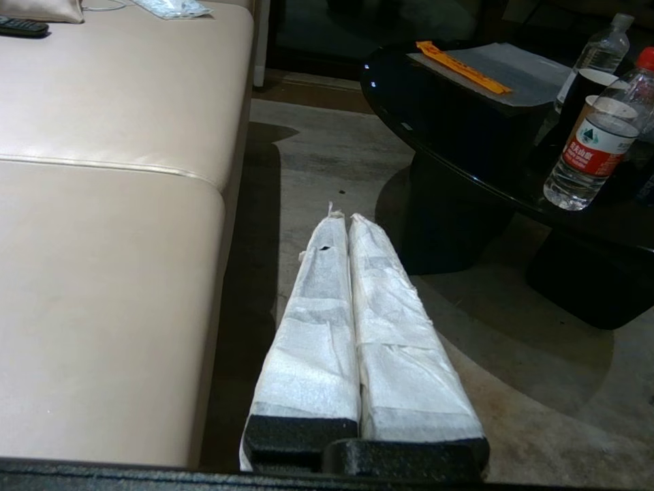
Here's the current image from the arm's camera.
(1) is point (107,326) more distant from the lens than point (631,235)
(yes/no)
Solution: no
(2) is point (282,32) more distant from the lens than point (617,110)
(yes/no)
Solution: yes
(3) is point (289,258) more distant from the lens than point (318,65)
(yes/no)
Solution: no
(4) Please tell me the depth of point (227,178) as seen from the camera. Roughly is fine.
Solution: 60 cm
